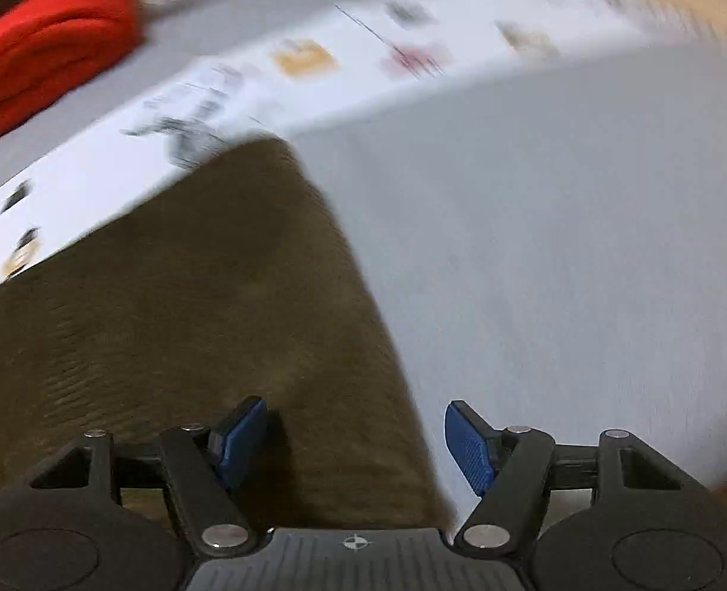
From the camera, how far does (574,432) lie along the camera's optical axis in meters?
0.178

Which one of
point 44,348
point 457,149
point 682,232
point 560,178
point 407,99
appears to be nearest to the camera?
point 44,348

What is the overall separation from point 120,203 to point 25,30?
643 mm

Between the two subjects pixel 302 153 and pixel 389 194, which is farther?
pixel 302 153

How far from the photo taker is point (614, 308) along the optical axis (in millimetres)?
208

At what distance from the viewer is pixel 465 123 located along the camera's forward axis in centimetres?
33.1

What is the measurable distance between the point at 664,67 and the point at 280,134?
1.351 feet

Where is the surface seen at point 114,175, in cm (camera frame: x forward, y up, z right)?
(41.5, 13.1, -26.9)

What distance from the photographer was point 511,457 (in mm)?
82

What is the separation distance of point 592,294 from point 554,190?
0.086 metres

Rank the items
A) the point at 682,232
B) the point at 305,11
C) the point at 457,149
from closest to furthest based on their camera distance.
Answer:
the point at 682,232
the point at 457,149
the point at 305,11

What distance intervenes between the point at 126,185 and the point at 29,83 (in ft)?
2.091

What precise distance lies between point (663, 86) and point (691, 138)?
0.093 m

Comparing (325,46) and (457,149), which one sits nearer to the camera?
(457,149)

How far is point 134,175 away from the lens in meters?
0.402

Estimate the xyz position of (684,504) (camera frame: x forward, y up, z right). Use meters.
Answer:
(0.054, -0.035, 0.055)

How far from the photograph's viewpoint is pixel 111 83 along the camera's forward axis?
0.657 meters

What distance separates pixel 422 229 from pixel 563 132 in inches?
5.92

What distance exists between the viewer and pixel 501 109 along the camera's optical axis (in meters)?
0.335

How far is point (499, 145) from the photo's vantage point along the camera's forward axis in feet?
1.001

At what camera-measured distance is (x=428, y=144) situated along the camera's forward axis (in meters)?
0.321

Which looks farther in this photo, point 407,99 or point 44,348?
point 407,99

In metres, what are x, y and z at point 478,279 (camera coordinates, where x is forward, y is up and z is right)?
(0.238, 0.009, 0.063)
